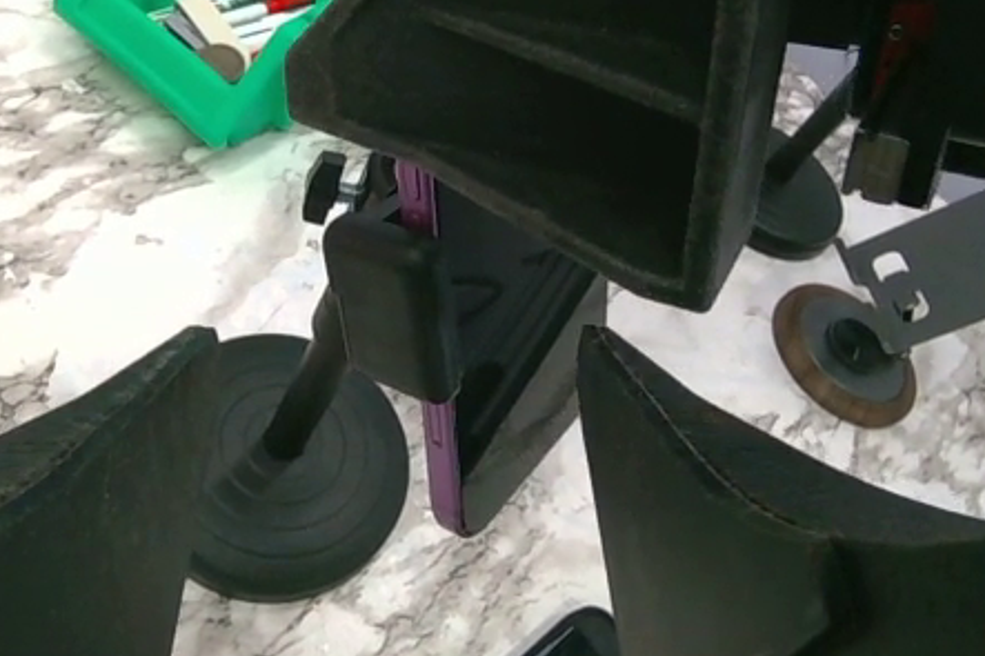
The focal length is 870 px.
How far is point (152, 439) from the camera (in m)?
0.113
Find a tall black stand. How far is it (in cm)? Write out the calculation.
Pixel: (799, 203)
Endpoints: (789, 258), (825, 98)
Size in the image = sqrt((825 - 789)^2 + (258 - 98)^2) = 164 px
Actual size: about 10.1 cm
Depth = focal length * actual size / size in the image = 870 * 10.1 / 164 = 53.6 cm
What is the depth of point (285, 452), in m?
0.344
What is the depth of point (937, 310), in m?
0.443
